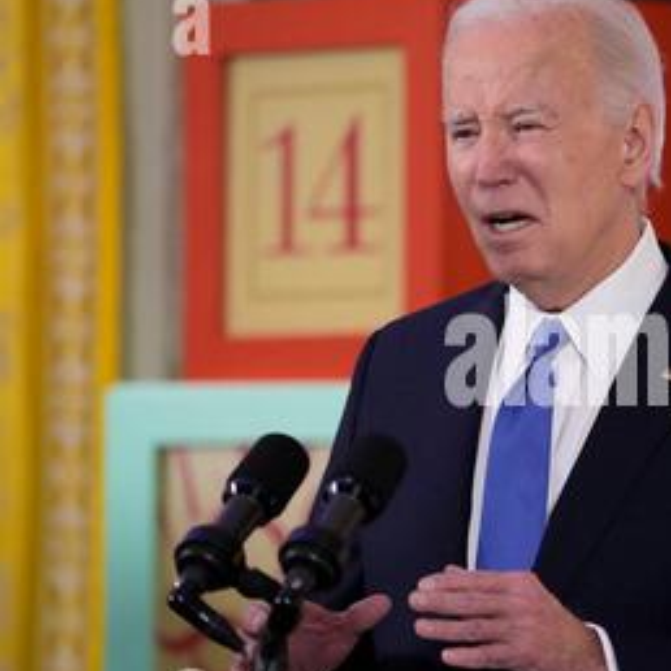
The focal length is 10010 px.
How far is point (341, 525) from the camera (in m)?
7.34
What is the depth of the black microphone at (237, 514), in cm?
738.8
